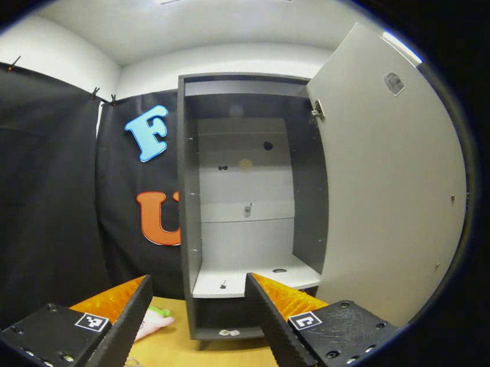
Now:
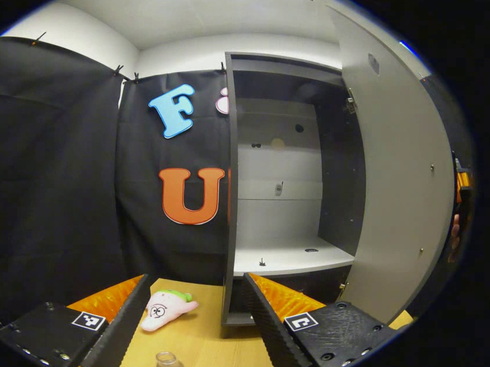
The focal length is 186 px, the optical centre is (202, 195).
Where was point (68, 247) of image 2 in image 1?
[55, 267]
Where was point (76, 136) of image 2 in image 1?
[57, 162]
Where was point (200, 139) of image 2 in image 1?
[173, 162]
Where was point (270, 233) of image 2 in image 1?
[239, 254]
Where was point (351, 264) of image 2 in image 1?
[317, 285]
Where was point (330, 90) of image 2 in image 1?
[297, 104]
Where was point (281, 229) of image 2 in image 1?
[250, 249]
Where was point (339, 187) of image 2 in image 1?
[308, 205]
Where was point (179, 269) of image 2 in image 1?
[160, 286]
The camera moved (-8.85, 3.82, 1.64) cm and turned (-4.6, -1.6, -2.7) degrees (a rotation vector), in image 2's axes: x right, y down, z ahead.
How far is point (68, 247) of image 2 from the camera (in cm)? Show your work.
Match in image 1: (55, 267)
Lens distortion: too large to triangulate
Depth ~ 62.9 cm
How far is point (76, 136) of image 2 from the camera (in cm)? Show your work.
Match in image 1: (57, 162)
Lens distortion: too large to triangulate
Depth ~ 64.6 cm
